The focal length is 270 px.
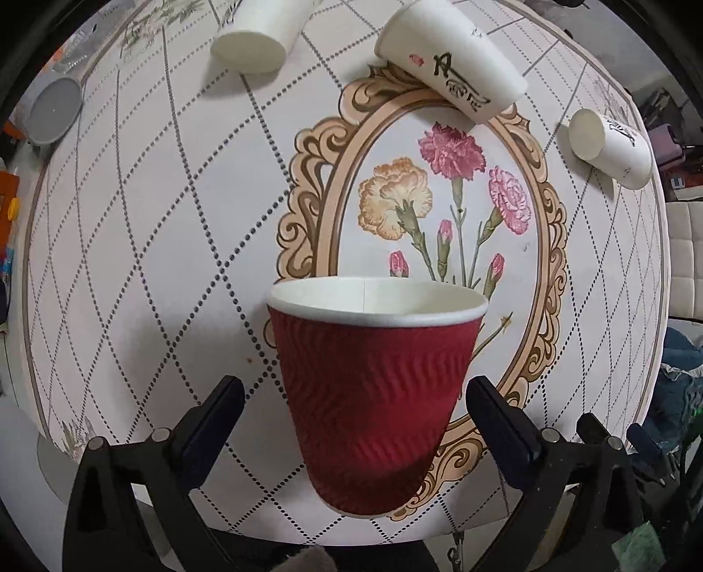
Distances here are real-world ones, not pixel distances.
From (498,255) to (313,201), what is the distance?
0.121 m

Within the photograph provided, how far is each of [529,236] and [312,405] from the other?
0.178 m

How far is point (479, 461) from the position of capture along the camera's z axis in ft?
0.549

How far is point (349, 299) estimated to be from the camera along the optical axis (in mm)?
141

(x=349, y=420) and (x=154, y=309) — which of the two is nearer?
(x=349, y=420)

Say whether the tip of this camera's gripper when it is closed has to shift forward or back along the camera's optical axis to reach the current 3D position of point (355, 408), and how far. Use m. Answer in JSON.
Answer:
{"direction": "back", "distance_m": 0.056}

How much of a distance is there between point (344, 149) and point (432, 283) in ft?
0.311

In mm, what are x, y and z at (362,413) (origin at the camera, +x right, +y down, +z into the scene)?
(3, 34, 75)

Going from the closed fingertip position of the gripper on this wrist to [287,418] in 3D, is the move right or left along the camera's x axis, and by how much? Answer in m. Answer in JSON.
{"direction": "left", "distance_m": 0.040}

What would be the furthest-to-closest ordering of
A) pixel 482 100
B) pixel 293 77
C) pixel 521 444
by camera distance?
pixel 293 77 > pixel 482 100 > pixel 521 444

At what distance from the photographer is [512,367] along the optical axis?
164mm

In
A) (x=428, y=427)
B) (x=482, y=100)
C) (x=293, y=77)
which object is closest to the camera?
(x=428, y=427)

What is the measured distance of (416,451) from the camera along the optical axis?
86 mm

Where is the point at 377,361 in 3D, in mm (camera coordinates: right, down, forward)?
(6, 16, 68)

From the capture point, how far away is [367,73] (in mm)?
140

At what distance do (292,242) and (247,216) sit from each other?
3.1cm

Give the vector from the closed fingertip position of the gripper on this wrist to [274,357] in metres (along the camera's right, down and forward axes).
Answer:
(-0.045, -0.001, 0.016)

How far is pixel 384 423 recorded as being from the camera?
76mm

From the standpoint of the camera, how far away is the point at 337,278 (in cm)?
14.5

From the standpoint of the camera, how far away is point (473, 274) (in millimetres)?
155

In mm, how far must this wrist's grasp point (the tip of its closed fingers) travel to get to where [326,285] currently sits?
45

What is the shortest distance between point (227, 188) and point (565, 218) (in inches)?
9.81

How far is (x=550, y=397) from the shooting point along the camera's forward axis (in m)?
0.172

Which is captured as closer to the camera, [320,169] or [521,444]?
[521,444]

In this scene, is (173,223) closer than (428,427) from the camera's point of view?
No

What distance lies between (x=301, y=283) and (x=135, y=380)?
0.142m

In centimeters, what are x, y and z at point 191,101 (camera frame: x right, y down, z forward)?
(-11.6, -14.1, 12.8)
